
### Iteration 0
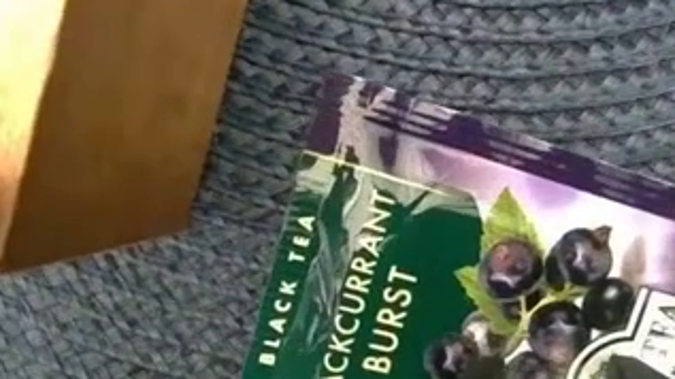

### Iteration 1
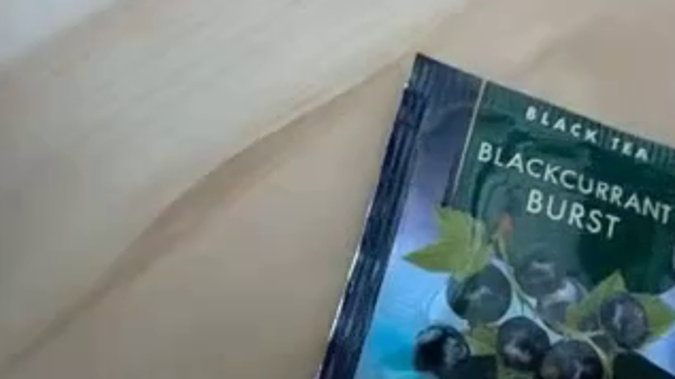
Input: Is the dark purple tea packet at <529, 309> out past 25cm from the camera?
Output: No
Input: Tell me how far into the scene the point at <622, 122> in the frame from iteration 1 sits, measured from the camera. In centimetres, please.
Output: Approximately 11.8cm
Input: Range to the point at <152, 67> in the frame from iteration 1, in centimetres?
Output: Approximately 11.7cm
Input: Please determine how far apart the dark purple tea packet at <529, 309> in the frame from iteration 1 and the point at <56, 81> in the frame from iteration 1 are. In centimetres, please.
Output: Approximately 8.0cm
